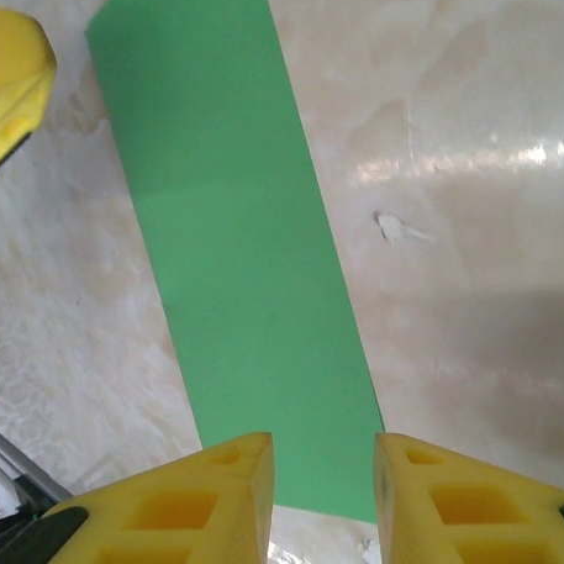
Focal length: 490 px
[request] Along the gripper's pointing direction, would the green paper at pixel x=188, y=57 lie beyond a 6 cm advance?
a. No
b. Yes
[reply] b
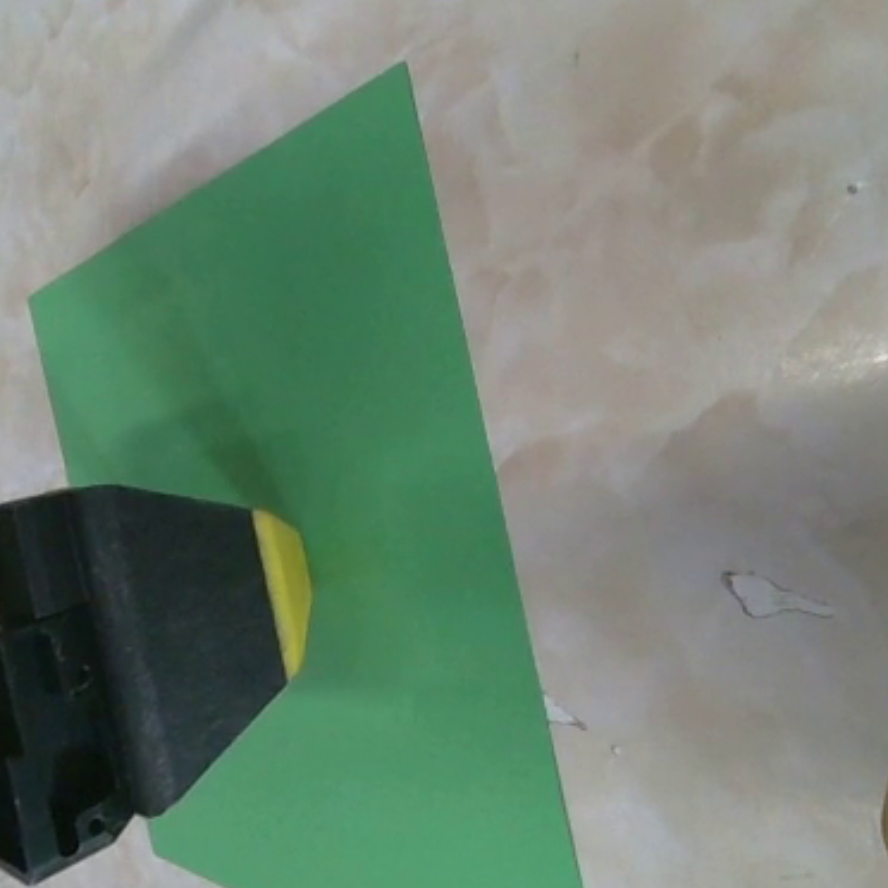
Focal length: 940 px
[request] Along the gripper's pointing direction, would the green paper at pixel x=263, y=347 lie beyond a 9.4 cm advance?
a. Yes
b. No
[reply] a
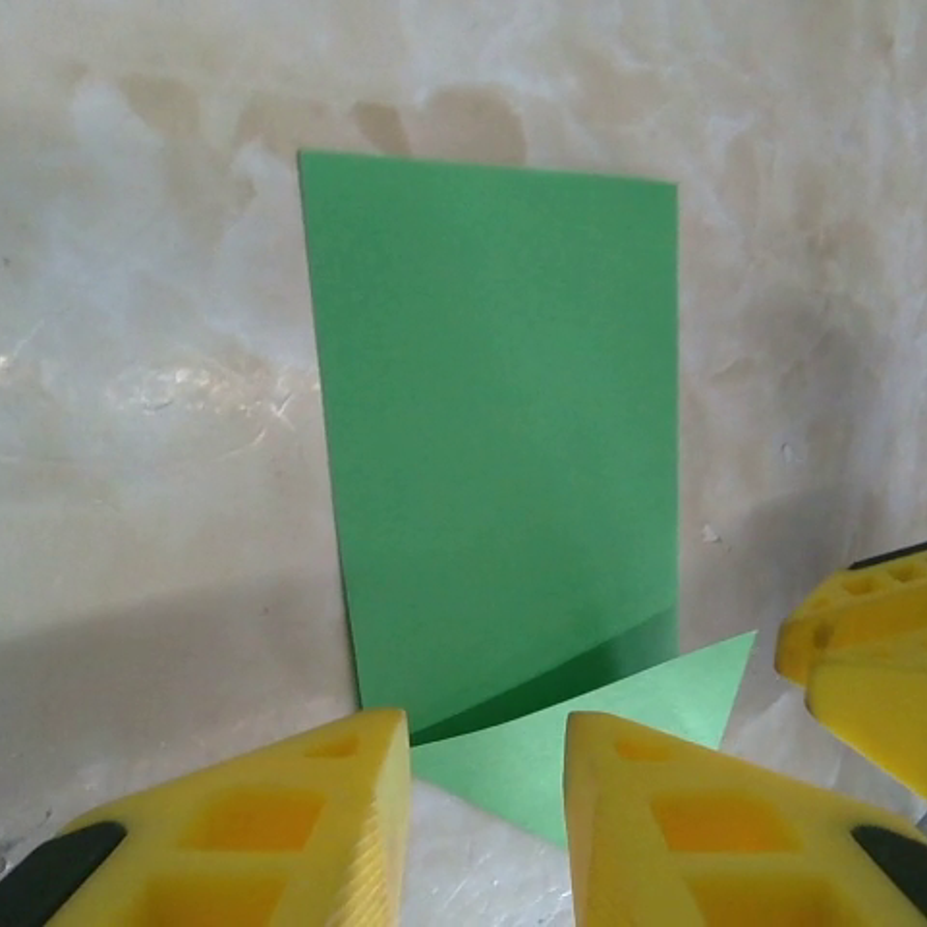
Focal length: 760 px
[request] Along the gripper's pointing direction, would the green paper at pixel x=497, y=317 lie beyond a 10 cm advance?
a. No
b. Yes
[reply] a
